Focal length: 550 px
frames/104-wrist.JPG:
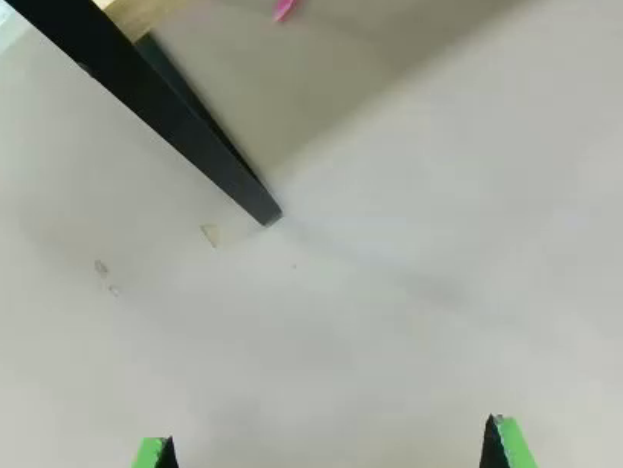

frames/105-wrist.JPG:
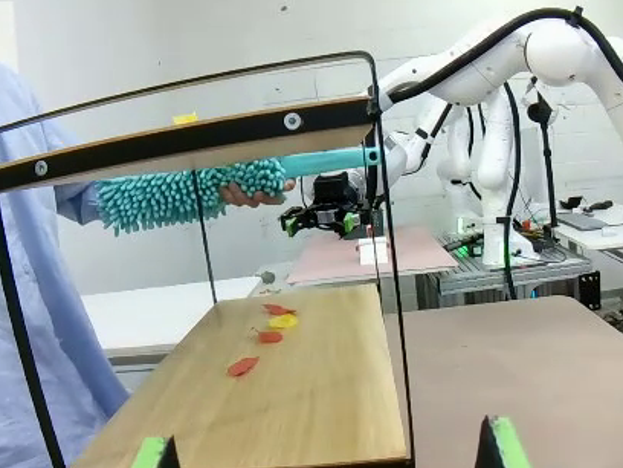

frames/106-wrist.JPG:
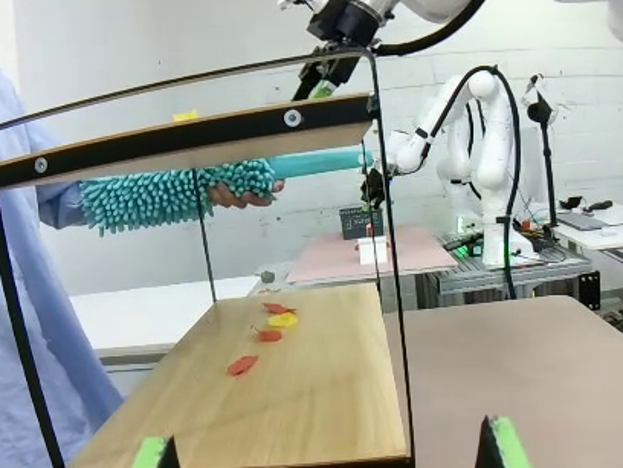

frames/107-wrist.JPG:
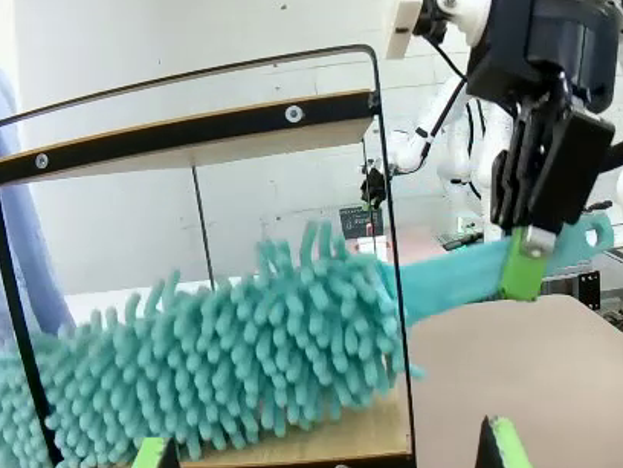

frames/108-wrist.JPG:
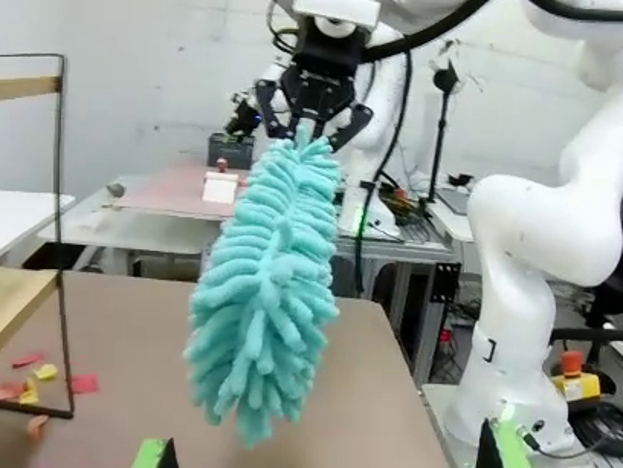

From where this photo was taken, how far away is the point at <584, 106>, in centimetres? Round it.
Looks like 351 centimetres.
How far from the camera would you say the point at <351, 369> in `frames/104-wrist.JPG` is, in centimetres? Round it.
Approximately 24 centimetres.
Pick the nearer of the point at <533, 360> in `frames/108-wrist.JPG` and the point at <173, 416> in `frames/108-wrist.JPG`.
The point at <173, 416> in `frames/108-wrist.JPG` is closest.
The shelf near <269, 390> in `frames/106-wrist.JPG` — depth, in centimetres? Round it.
I'd say 37 centimetres.
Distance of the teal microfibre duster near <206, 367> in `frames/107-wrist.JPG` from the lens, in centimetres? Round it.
28 centimetres from the camera.
